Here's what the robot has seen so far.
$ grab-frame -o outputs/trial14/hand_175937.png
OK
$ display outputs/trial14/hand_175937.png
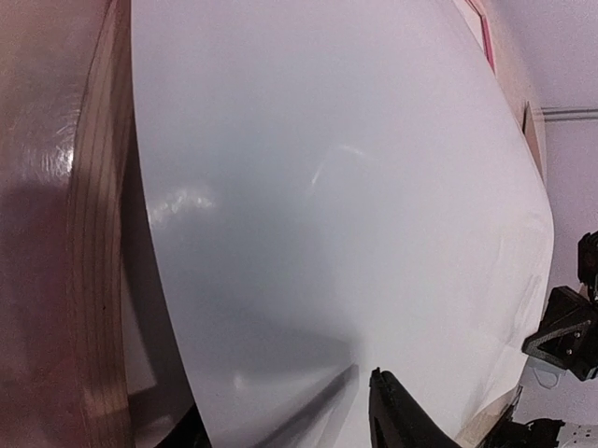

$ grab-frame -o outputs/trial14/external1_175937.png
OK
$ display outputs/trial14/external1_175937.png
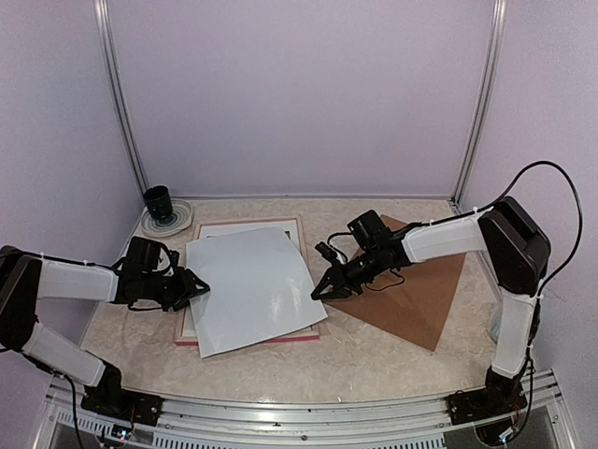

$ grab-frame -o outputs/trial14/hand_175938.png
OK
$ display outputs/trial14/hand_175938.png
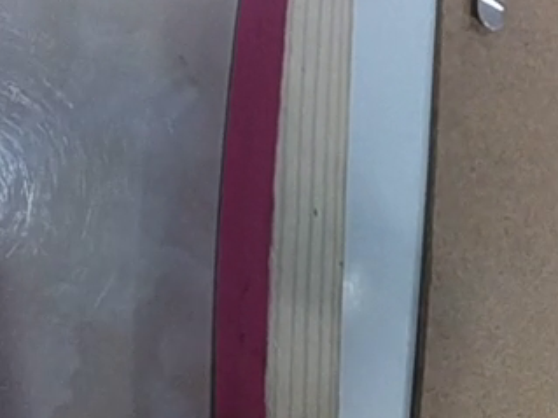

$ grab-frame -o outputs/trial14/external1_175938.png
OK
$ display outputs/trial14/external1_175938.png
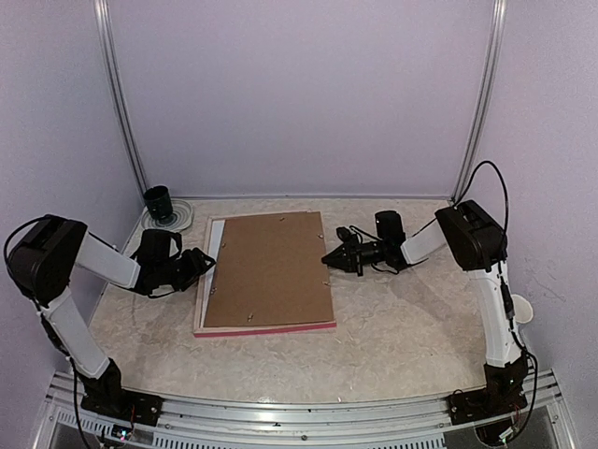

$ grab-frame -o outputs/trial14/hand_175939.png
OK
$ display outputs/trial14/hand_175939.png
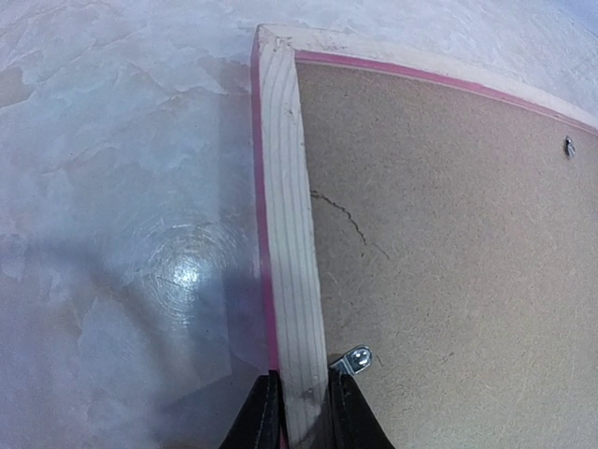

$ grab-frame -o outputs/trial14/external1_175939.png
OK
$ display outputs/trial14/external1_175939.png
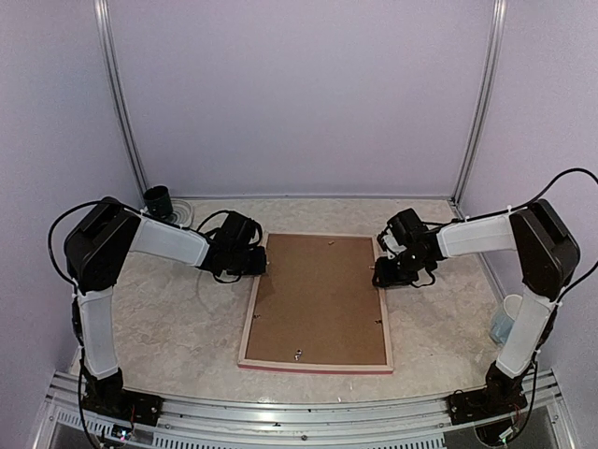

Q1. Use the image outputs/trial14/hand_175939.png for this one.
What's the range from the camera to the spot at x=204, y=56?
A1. Roughly 12.6 cm from the viewpoint.

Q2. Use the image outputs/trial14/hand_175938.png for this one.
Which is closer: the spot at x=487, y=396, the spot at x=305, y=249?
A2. That would be the spot at x=305, y=249.

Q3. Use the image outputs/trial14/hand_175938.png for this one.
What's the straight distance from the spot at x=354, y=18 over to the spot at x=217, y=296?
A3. Roughly 6.4 cm.

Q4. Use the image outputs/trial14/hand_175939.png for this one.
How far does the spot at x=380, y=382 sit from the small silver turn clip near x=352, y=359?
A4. Just about 1.5 cm.

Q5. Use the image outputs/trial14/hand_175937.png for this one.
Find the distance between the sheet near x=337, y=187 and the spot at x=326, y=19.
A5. It comes to 7.2 cm.

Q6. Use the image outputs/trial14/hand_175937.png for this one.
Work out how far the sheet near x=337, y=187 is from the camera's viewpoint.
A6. Around 11.5 cm.

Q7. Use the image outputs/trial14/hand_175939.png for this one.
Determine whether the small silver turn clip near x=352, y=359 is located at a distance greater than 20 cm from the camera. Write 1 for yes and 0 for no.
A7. 0

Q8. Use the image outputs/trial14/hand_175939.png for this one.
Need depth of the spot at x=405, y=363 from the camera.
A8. 11.0 cm or so.

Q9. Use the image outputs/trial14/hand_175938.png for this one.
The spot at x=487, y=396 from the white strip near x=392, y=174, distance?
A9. My estimate is 5.7 cm.

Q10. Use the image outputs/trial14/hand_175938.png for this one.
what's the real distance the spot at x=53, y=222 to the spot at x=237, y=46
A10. Approximately 4.8 cm.

